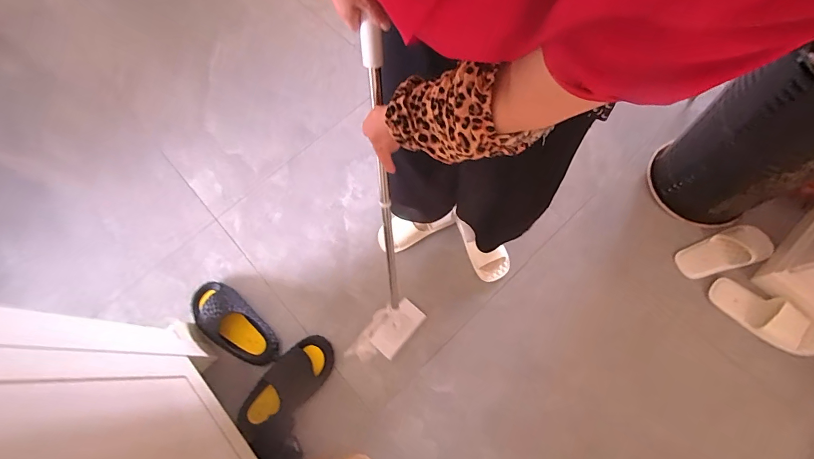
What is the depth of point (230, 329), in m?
1.058
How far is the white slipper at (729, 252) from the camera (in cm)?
111.8
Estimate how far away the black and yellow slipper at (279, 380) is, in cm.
101.4
